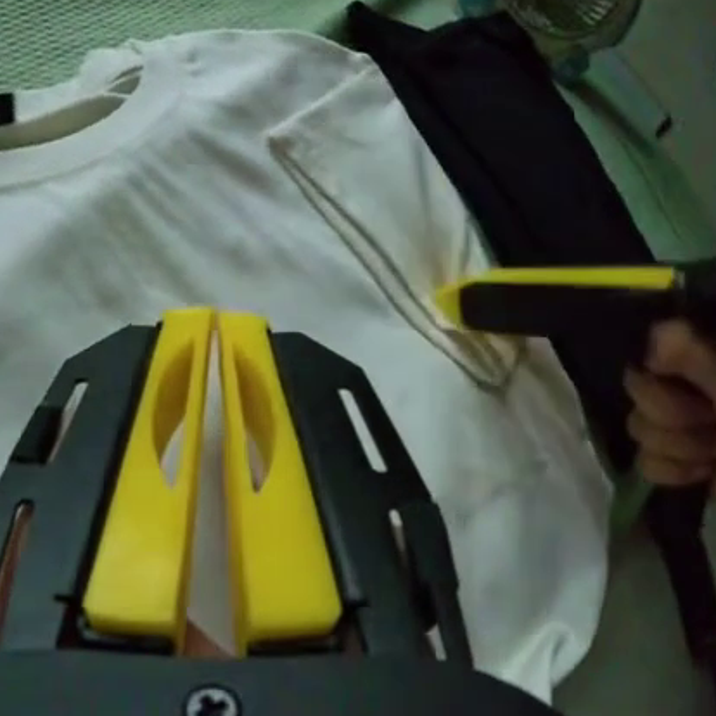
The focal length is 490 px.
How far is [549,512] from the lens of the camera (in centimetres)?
32.9

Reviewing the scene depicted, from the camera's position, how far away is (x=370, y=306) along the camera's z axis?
1.013ft

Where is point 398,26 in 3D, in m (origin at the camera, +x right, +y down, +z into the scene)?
(0.061, -0.338, 0.442)

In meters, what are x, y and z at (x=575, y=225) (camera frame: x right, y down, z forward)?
(0.227, -0.130, 0.475)

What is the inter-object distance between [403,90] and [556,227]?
0.187 m

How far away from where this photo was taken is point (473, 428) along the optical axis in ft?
1.029

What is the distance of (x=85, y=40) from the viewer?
0.273m

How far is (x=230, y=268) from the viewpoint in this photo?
26.5 cm

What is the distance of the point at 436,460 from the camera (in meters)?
0.288

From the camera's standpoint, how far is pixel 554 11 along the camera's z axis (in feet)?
2.309

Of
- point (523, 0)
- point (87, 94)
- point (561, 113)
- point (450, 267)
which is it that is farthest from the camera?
point (523, 0)

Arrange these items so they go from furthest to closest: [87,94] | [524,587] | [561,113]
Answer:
[561,113], [524,587], [87,94]

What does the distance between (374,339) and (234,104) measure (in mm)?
183

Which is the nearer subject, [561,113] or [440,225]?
[440,225]

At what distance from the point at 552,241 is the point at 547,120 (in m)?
0.225

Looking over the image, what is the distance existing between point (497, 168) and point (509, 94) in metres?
0.179

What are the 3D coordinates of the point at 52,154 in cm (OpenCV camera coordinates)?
(-16.5, -11.7, 21.9)

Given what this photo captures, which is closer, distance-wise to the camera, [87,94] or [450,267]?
[87,94]

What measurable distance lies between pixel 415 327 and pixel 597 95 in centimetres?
85.8

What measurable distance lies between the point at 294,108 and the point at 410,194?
0.352 feet

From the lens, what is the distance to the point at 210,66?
0.304 metres

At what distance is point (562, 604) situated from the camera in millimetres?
317

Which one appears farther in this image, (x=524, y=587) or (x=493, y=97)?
(x=493, y=97)
